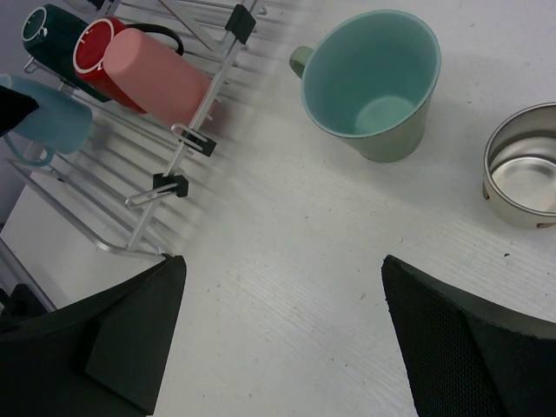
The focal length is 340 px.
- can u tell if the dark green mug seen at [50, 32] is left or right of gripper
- left
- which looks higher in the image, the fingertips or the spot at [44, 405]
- the fingertips
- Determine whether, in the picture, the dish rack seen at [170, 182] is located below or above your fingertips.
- above
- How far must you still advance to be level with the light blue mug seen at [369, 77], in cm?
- 22.5 cm
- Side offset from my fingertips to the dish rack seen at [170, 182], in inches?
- left by 4.9 in
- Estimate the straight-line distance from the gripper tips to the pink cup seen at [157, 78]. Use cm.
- 27.6 cm
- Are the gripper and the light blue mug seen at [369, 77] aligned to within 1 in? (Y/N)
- N
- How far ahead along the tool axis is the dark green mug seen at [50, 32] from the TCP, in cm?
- 33.9 cm
